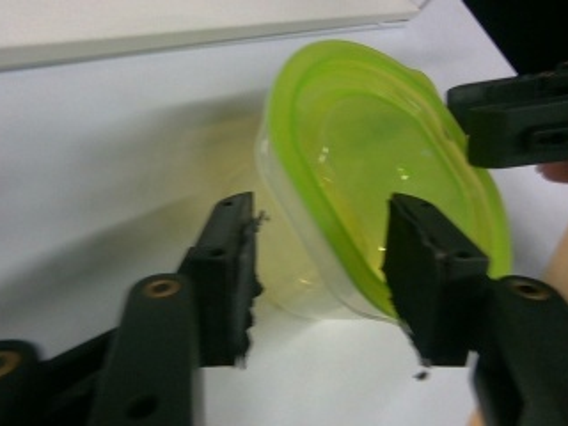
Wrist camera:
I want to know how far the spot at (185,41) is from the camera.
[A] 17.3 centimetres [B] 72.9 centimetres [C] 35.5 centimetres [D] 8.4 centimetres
A
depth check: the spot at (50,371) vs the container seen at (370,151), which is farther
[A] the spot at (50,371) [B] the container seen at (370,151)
B
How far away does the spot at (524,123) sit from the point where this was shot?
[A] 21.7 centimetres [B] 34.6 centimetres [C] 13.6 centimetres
C
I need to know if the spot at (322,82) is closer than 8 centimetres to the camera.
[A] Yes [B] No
B
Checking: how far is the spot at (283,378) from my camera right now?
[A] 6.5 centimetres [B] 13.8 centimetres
B
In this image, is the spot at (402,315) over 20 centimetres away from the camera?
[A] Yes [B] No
B
